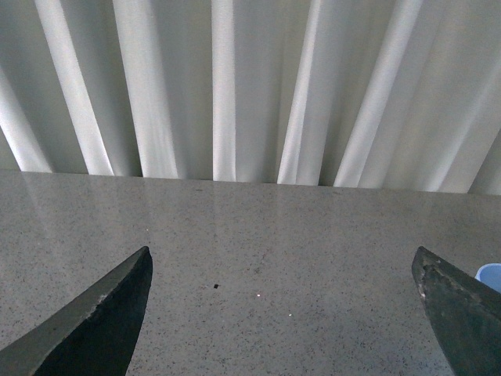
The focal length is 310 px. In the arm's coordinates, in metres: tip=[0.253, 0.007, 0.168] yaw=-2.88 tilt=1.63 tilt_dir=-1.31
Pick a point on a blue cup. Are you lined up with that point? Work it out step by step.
Blue cup: at (489, 273)
Where the gripper would land if lowered straight down: below the picture
Offset right in the picture ≈ 0.246 m
Offset up in the picture ≈ 0.168 m
Picture right, in the arm's axes = (cos(yaw), sin(yaw)) = (cos(-2.88), sin(-2.88)) = (-0.966, -0.259)
Picture up, in the arm's axes = (-sin(yaw), cos(yaw)) = (0.259, -0.966)
Move = offset right * picture right + offset up * picture up = 0.246 * (-0.966, -0.259) + 0.168 * (0.259, -0.966) = (-0.194, -0.226) m
Goal = tip + move = (0.253, 0.007) + (-0.194, -0.226) = (0.059, -0.219) m
Length of the move = sqrt((-0.194)^2 + (-0.226)^2) = 0.298 m
Lined up (within 0.02 m)? 0.298 >= 0.02, so no
